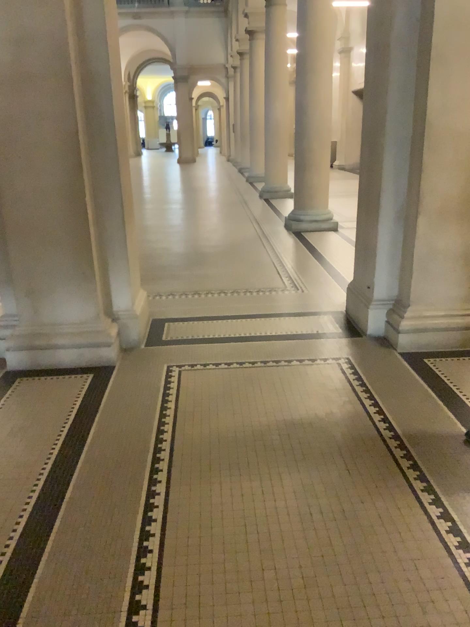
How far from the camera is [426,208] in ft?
11.2

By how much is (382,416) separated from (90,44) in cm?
279

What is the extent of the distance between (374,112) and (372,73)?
0.26m

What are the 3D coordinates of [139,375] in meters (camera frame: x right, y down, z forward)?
(-0.60, 0.43, 3.33)

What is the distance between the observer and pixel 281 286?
4.99 meters

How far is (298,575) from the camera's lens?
1782 millimetres

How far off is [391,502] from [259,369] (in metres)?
1.38

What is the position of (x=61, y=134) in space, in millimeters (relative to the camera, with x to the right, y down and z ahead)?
(-1045, -1039, 3156)

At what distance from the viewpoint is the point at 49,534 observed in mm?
2002

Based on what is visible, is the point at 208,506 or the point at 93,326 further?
the point at 93,326

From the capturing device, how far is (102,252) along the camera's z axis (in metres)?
3.52

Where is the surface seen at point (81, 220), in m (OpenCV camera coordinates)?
(-0.98, -0.55, 3.34)

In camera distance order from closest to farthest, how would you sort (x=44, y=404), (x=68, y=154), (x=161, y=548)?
(x=161, y=548)
(x=44, y=404)
(x=68, y=154)

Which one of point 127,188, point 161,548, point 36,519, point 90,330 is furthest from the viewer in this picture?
point 127,188

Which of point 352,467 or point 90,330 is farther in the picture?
point 90,330

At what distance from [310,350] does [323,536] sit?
5.77 feet

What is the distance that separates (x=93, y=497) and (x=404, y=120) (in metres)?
2.87

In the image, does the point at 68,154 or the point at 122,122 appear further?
the point at 122,122

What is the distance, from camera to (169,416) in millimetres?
2818

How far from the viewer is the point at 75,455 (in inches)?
97.9

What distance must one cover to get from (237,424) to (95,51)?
2428mm

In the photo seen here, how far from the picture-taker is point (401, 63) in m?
3.30

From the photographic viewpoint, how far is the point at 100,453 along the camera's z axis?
2502 mm
